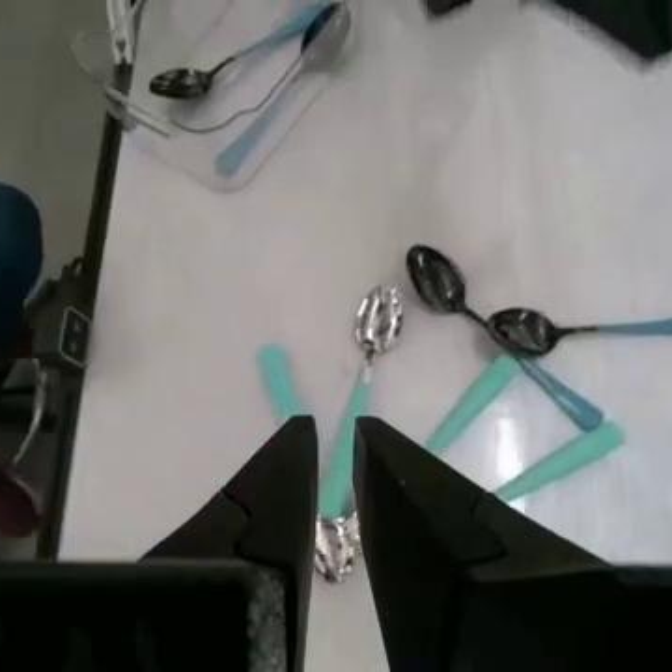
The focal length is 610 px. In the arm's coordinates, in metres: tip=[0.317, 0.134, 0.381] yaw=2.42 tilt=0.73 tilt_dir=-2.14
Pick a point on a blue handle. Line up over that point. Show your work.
Blue handle: pixel (575, 407)
Where the gripper would land: (359, 535)
Error right in the image ≈ 0.176 m
Error up in the image ≈ 0.095 m
Image right, in the arm's axes = (cos(yaw), sin(yaw)) = (cos(2.42), sin(2.42)) = (-0.751, 0.661)
Image up, in the arm's axes = (-sin(yaw), cos(yaw)) = (-0.661, -0.751)
Move = error right × image right + error up × image up = 0.176 × (-0.751, 0.661) + 0.095 × (-0.661, -0.751) = (-0.195, 0.045) m
Target = tip + move = (0.317, 0.134) + (-0.195, 0.045) = (0.122, 0.179) m
Length of the move = √((-0.195)² + 0.045²) = 0.200 m
Lined up before moving (within 0.02 m)? 0.200 ≥ 0.02, so no
